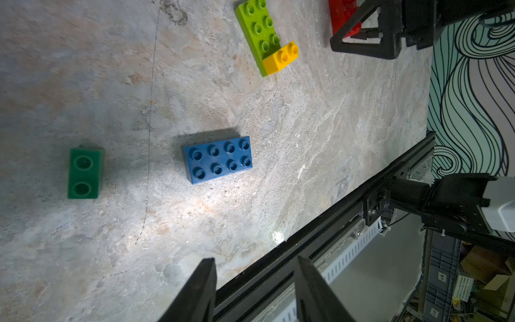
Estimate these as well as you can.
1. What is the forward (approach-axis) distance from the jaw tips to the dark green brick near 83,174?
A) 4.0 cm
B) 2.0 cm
A) 4.0 cm
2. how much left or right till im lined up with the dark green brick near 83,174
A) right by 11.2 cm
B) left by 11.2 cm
B) left by 11.2 cm
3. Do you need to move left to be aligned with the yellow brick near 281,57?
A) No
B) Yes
A) No
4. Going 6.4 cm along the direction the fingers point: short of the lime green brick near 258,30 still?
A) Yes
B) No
A) Yes
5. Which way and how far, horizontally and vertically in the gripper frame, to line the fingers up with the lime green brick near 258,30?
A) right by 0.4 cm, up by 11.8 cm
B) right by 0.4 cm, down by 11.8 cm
A) right by 0.4 cm, up by 11.8 cm
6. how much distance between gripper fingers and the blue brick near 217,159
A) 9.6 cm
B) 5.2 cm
A) 9.6 cm
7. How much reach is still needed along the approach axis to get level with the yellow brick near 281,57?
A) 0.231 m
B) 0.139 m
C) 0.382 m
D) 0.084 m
B) 0.139 m
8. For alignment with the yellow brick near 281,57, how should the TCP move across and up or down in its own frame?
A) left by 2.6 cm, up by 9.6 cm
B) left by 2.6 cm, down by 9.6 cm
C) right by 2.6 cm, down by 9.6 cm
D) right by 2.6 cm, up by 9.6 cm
D) right by 2.6 cm, up by 9.6 cm
